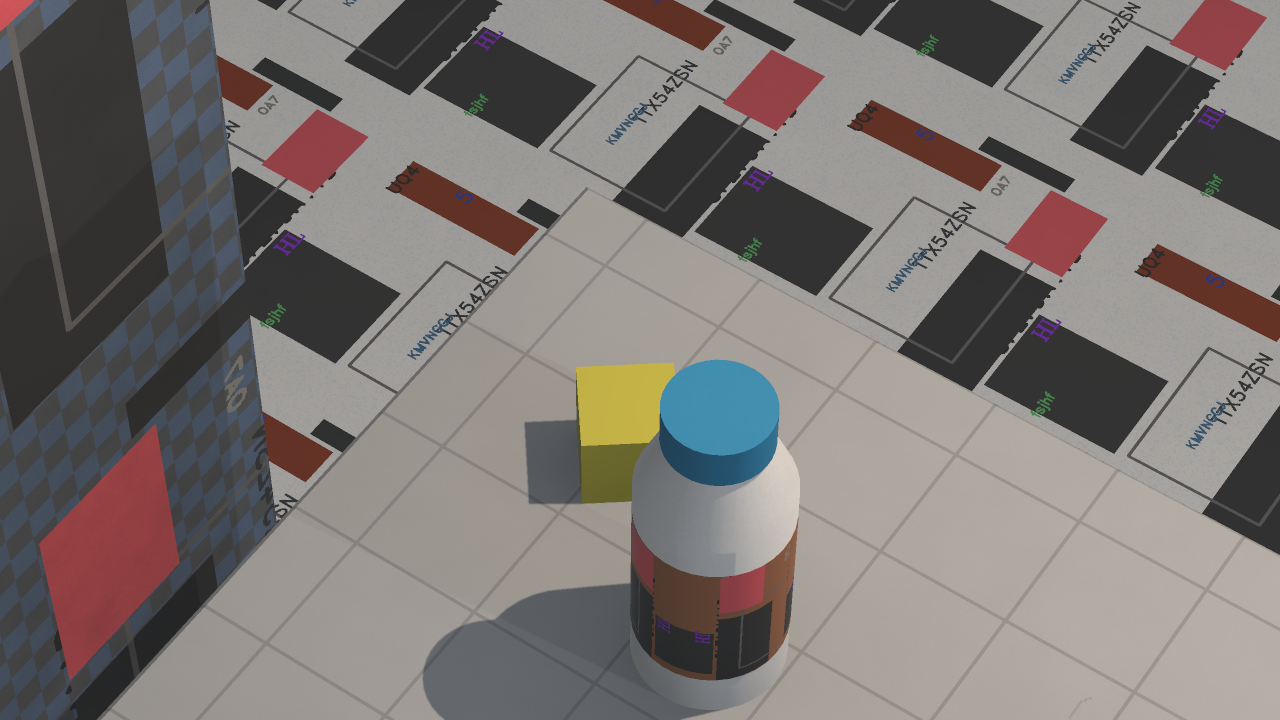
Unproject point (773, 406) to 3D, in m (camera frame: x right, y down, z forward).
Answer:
(0.033, 0.012, 0.867)

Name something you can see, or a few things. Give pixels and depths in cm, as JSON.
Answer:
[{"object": "block", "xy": [616, 425], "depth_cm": 96.3}]

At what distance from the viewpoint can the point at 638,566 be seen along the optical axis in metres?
0.907

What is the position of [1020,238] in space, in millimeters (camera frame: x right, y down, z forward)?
(246, -79, 2243)

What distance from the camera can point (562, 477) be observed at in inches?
38.81

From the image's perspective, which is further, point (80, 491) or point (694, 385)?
point (80, 491)

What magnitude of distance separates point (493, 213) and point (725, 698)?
1335 mm

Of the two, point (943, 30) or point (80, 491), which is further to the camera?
point (943, 30)

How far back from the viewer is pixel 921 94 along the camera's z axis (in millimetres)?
2318

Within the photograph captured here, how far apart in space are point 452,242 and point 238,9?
25.5cm

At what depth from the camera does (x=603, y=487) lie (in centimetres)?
97.5

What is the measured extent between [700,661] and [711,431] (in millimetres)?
85

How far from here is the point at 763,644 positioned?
92.2 cm

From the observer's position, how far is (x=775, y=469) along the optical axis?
878 mm

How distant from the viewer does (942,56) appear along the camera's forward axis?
92.12 inches

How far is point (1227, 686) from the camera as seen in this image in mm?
945

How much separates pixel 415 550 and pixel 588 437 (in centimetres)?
5.9

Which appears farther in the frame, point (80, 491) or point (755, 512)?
point (80, 491)
